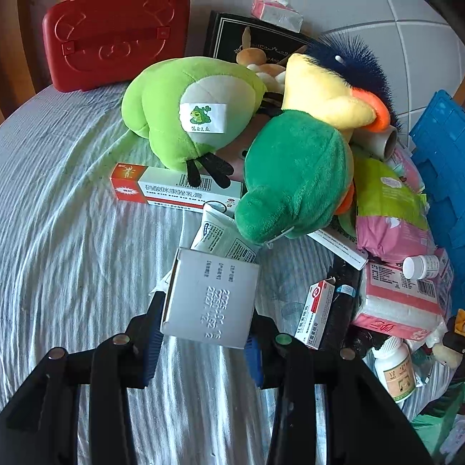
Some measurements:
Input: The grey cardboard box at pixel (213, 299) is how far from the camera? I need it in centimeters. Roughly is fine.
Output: approx. 8 centimeters
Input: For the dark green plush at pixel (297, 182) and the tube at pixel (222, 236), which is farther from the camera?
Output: the tube
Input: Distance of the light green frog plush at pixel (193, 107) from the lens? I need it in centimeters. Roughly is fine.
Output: approx. 15 centimeters
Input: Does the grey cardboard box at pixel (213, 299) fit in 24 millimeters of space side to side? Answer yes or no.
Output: no
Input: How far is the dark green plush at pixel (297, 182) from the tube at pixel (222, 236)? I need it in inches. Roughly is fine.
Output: approx. 4 inches
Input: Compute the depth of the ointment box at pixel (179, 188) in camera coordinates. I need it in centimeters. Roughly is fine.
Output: approx. 21 centimeters
